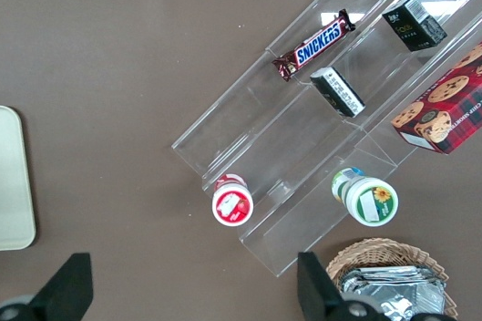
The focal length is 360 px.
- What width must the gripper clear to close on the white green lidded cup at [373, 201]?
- 1.9 in
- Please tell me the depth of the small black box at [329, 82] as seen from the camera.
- 18.0 in
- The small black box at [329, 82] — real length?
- 3.0 in
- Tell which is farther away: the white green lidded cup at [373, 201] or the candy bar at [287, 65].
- the candy bar
